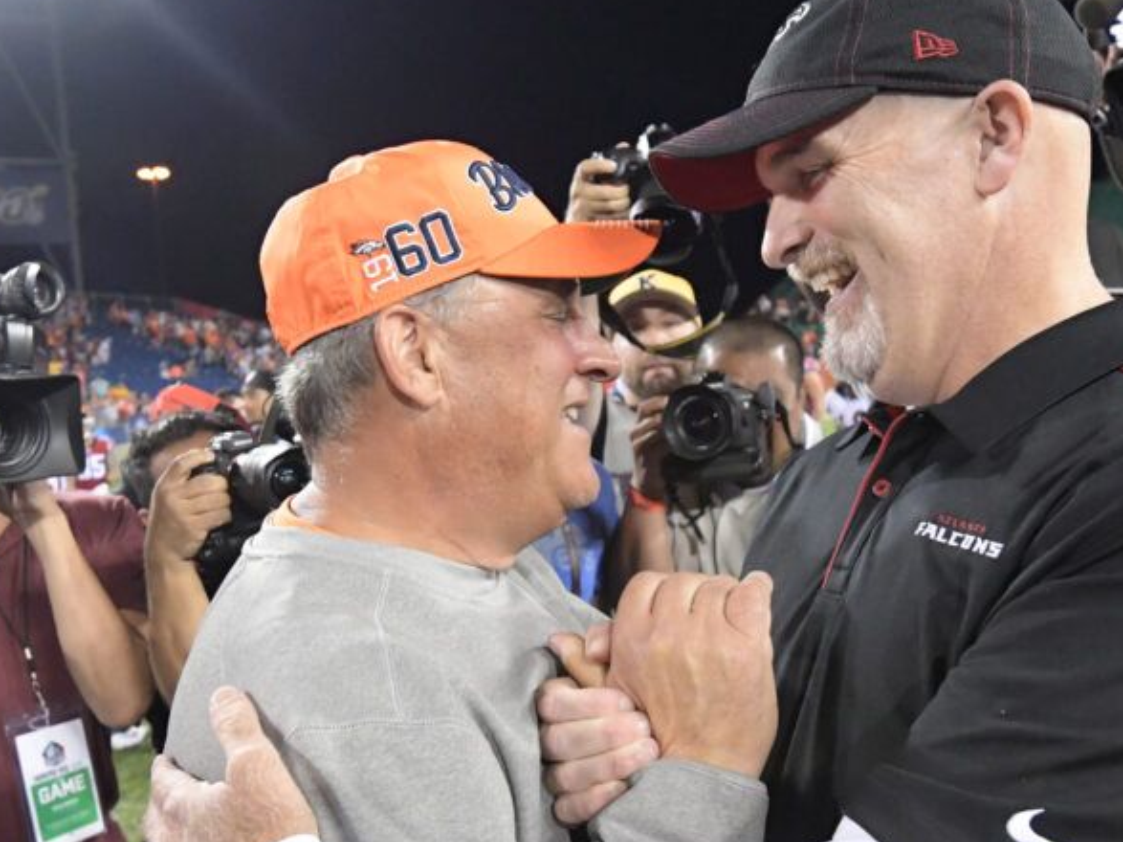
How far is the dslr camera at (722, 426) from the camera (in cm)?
301.8
